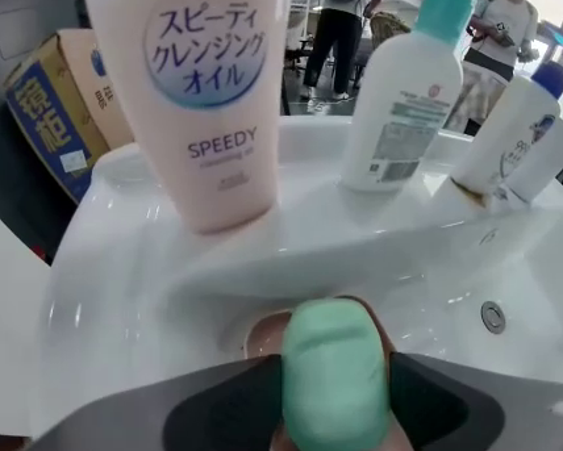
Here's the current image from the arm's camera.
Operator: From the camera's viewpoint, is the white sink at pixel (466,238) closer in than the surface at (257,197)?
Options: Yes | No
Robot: No
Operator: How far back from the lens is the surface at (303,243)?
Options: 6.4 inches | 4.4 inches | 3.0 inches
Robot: 4.4 inches
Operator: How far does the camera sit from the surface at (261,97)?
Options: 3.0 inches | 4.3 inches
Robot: 3.0 inches
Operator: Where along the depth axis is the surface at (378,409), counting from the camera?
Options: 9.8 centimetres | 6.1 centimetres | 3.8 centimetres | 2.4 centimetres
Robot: 6.1 centimetres
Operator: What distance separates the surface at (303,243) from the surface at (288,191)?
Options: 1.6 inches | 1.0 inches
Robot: 1.6 inches
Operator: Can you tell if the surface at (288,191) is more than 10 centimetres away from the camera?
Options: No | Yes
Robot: Yes
